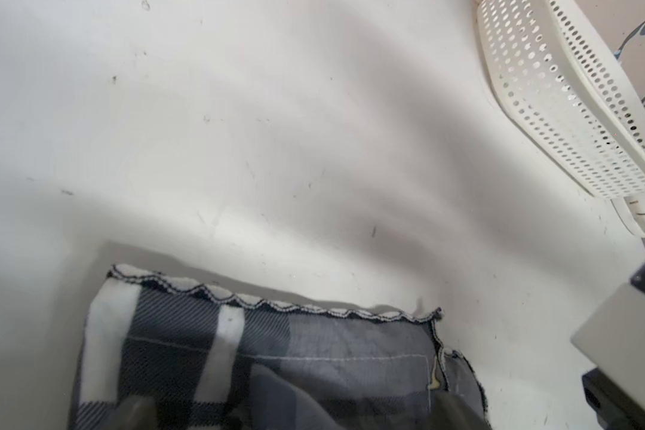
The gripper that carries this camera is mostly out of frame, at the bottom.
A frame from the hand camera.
For alignment with the dark grey plaid pillowcase at (176,333), the direction of travel is left.
The forward offset of the dark grey plaid pillowcase at (176,333) from the gripper's fingertips along the tool axis is 4 centimetres.
